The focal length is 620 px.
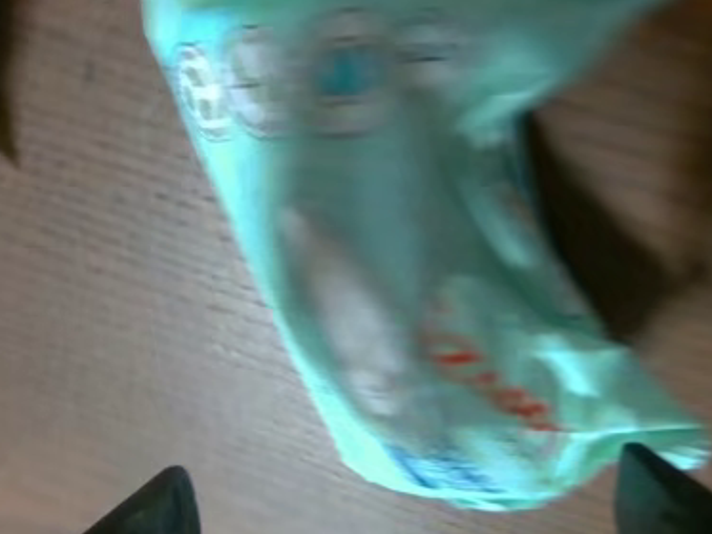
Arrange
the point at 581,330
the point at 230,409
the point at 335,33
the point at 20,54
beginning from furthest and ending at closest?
the point at 230,409
the point at 20,54
the point at 581,330
the point at 335,33

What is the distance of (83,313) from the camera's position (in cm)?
15.4

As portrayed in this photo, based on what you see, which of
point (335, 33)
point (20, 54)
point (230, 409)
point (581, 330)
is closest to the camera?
point (335, 33)

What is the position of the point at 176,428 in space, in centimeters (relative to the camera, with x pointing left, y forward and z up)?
(4.8, 16.8, -4.3)

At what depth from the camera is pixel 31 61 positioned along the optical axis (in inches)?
4.92

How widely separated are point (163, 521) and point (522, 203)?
0.233 ft

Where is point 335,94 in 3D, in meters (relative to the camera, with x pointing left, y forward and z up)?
(0.003, 0.080, 0.022)

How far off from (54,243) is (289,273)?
0.267 ft

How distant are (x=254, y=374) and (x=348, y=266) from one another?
0.074 metres

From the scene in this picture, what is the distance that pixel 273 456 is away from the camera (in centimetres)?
16.6

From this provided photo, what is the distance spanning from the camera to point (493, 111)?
0.088 meters

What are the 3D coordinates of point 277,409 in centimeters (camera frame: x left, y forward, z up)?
(1.9, 15.7, -3.6)

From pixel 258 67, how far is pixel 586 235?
7.1 centimetres

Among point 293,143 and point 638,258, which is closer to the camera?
point 293,143

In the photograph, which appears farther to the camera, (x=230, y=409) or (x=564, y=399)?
(x=230, y=409)

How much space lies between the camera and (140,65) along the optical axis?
0.120 m

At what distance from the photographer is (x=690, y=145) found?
105 millimetres

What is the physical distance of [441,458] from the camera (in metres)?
0.097

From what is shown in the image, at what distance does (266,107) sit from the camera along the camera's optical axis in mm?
82

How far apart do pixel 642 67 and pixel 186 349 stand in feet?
0.382

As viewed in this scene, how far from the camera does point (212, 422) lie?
164 millimetres

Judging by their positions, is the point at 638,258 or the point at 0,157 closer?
the point at 638,258
